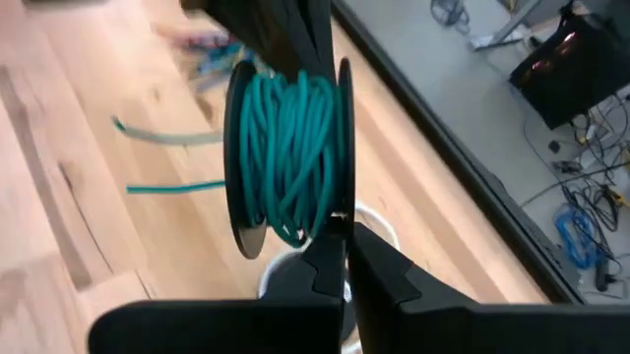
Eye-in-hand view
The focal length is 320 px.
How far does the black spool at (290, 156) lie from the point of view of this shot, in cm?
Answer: 9.6
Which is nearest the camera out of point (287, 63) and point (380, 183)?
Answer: point (287, 63)
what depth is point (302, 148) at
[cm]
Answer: 9.4
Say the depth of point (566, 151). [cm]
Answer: 195.2
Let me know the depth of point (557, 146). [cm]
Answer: 195.4
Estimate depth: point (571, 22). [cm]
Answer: 182.3
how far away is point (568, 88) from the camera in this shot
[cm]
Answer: 189.6
